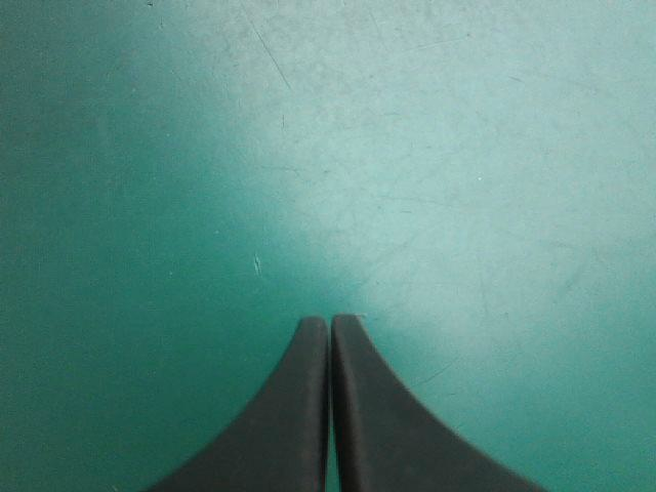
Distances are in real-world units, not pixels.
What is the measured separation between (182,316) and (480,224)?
0.141 m

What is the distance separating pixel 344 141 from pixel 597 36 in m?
0.128

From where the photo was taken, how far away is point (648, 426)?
0.721 feet

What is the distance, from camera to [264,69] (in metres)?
0.244

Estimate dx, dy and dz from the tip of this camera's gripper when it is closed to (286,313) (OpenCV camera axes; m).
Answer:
(-0.019, 0.010, 0.110)

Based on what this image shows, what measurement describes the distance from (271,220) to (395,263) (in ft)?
0.198

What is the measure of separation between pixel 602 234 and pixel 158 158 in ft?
0.677

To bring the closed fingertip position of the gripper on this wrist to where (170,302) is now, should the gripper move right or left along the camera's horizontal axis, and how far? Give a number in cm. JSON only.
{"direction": "left", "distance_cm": 7.1}

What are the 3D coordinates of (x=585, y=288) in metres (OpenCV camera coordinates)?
(0.116, 0.030, 0.228)

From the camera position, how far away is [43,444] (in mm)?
225

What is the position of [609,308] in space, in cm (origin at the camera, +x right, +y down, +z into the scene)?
(12.6, 3.9, 22.6)

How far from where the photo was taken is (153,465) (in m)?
0.223

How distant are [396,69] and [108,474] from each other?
0.224 metres

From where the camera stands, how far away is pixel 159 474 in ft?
0.730

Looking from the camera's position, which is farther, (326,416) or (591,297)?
(591,297)

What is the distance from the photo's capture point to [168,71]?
24.5cm

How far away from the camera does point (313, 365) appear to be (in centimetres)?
9.2

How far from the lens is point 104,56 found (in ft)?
0.808

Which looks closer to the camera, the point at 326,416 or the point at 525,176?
the point at 326,416

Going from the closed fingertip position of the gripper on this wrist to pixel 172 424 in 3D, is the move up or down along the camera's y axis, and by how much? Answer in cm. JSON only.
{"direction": "down", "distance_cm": 5.8}

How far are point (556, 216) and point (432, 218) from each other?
0.182 ft

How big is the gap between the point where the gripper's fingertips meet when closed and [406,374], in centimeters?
11.7

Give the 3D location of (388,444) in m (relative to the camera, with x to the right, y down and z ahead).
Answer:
(0.009, 0.030, 0.068)

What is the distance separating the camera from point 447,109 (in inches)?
9.40

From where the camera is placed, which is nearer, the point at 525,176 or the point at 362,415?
the point at 362,415
